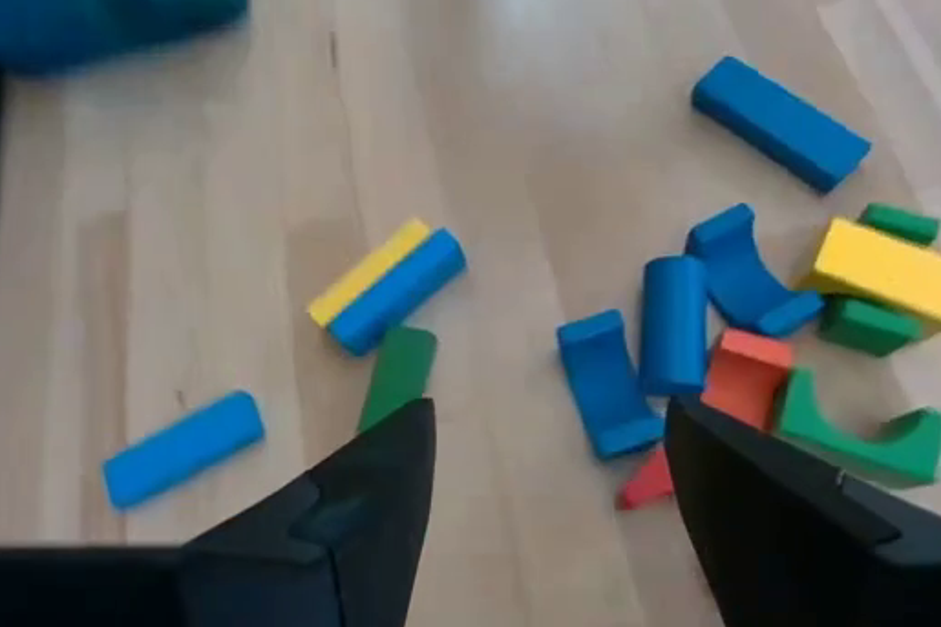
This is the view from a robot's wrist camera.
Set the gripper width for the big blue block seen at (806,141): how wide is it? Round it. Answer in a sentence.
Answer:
The big blue block seen at (806,141) is approximately 3 centimetres in width.
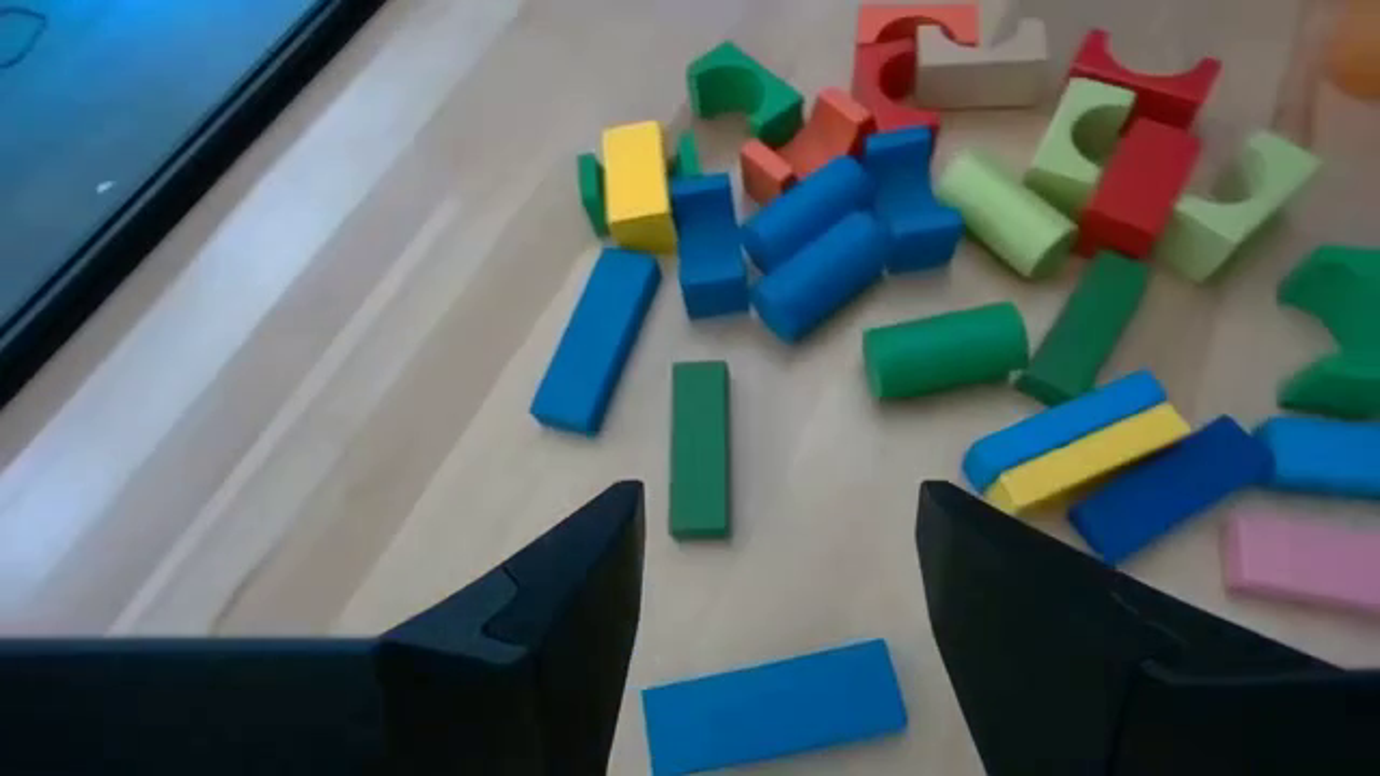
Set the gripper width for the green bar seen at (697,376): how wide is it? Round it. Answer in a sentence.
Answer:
The green bar seen at (697,376) is approximately 2 centimetres in width.
